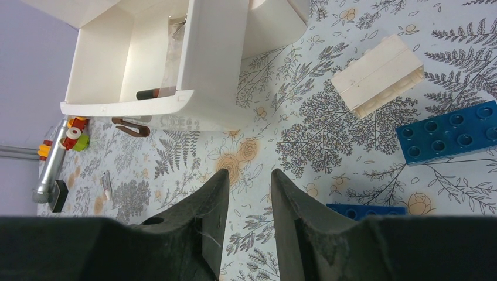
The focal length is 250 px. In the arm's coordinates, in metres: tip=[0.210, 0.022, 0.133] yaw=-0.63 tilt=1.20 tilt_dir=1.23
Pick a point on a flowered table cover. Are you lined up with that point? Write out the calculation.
Flowered table cover: at (335, 151)
Spot straight below the gripper: (329, 185)
Error right in the picture ≈ 0.009 m
Error up in the picture ≈ 0.034 m
Picture right, in the arm's axes = (cos(yaw), sin(yaw)) = (cos(-0.63), sin(-0.63)) = (0.808, -0.589)
Picture up, in the arm's axes = (-sin(yaw), cos(yaw)) = (0.589, 0.808)
Move = error right · picture right + error up · picture up = 0.009 · (0.808, -0.589) + 0.034 · (0.589, 0.808) = (0.027, 0.022) m
New position = tip + move = (0.210, 0.022) + (0.027, 0.022) = (0.237, 0.044) m
Length of the move = √(0.027² + 0.022²) = 0.035 m
Lined up (within 0.02 m)? 0.035 ≥ 0.02, so no
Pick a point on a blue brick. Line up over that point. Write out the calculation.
Blue brick: at (456, 133)
Spot straight below the gripper: (329, 185)
Error right in the picture ≈ 0.105 m
Error up in the picture ≈ 0.033 m
Picture right, in the arm's axes = (cos(yaw), sin(yaw)) = (cos(-0.63), sin(-0.63)) = (0.808, -0.589)
Picture up, in the arm's axes = (-sin(yaw), cos(yaw)) = (0.589, 0.808)
Move = error right · picture right + error up · picture up = 0.105 · (0.808, -0.589) + 0.033 · (0.589, 0.808) = (0.104, -0.035) m
New position = tip + move = (0.210, 0.022) + (0.104, -0.035) = (0.314, -0.013) m
Length of the move = √(0.104² + (-0.035)²) = 0.110 m
Already lined up (within 0.02 m)? 0.110 ≥ 0.02, so no
